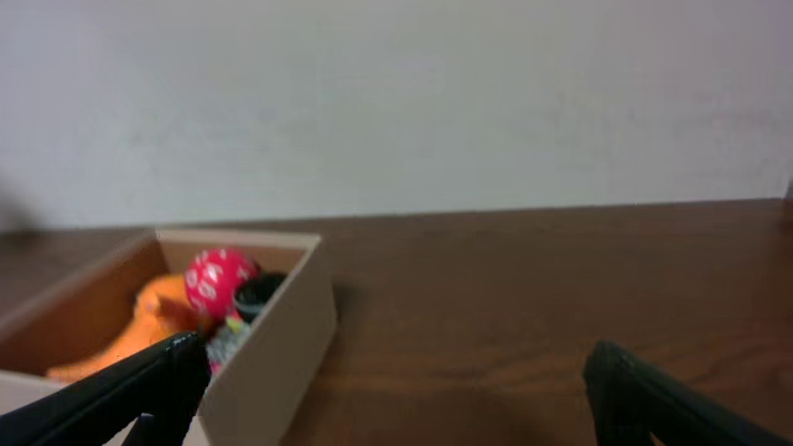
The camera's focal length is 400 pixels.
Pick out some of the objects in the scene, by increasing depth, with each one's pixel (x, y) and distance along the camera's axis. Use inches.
1. white cardboard box: [255, 397]; 10.0 in
2. orange toy: [162, 309]; 12.5 in
3. pink ball: [212, 279]; 13.2 in

